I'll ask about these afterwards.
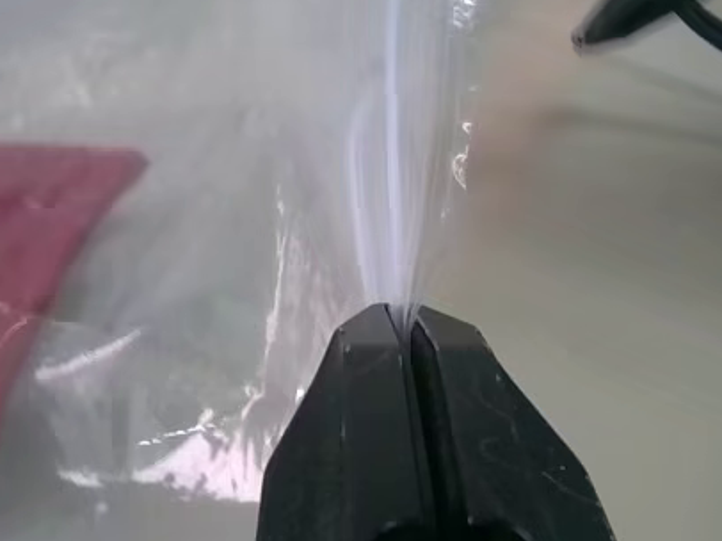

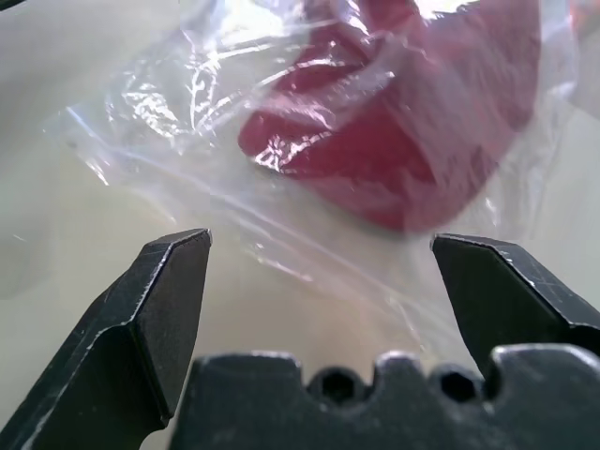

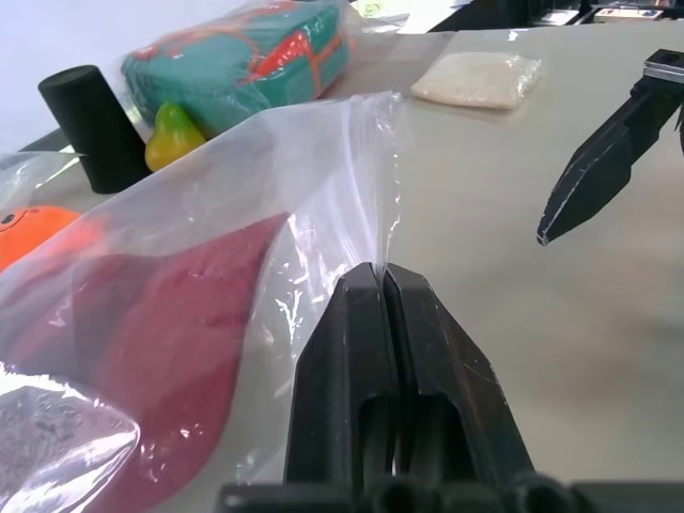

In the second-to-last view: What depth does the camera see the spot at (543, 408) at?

Roughly 1.7in.

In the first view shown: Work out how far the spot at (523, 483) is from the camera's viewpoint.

Looks like 2.5in.

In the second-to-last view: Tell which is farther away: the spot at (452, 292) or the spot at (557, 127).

The spot at (557, 127) is further away.

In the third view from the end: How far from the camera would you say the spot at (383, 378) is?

Its depth is about 2.9in.

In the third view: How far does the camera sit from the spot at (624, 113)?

It's roughly 6.5in from the lens.

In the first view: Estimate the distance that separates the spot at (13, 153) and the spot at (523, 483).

Somewhere around 8.5in.

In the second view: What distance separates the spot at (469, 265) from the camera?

3.2in, roughly.

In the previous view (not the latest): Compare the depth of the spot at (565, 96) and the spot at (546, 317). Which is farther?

It's the spot at (565, 96).

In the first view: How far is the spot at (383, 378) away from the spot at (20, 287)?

Approximately 6.1in.

